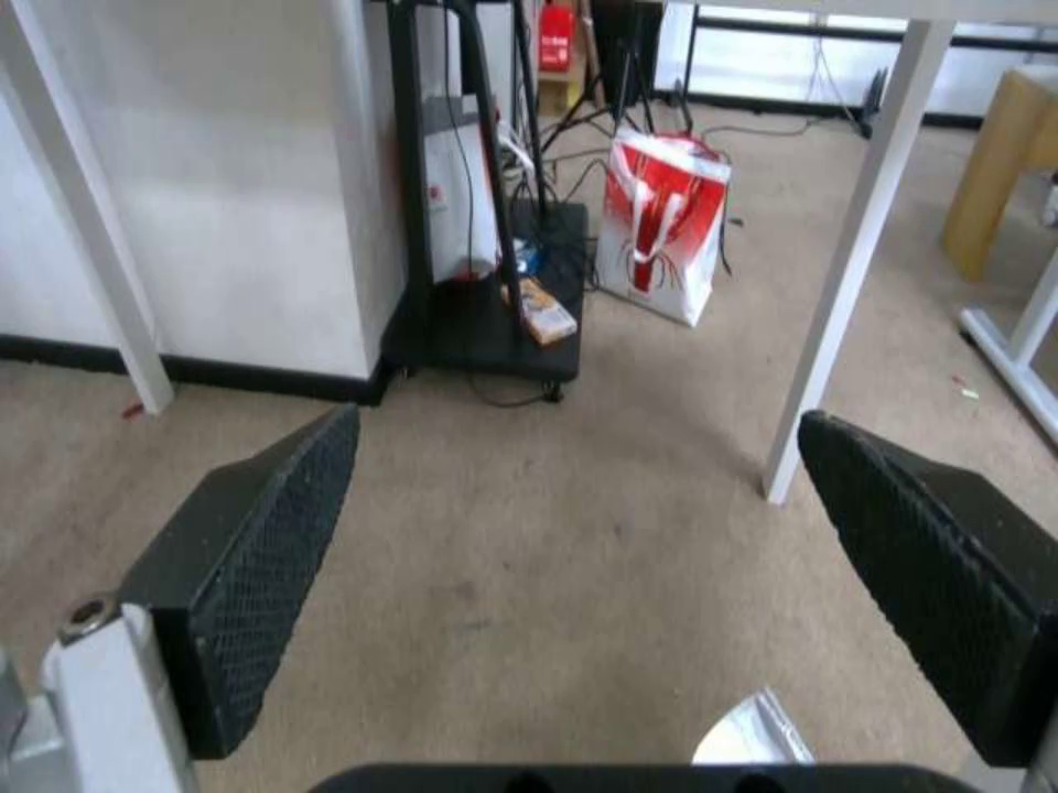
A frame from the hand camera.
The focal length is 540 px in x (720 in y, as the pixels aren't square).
Do you know how wide the bag at column 667, row 183 is? Reply in plain English.
The bag at column 667, row 183 has a width of 0.9 feet.
